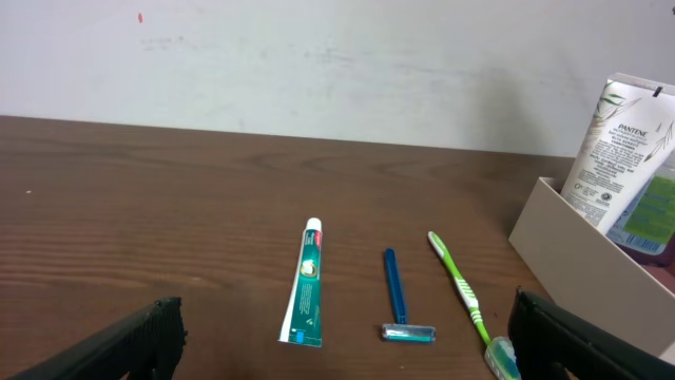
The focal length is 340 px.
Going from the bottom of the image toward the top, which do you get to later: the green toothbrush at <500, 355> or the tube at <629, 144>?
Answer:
the tube
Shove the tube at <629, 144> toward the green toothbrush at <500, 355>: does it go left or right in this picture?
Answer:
left
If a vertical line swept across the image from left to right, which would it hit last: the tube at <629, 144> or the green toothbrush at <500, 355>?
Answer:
the tube
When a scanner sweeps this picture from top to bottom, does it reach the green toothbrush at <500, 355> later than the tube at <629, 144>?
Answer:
yes
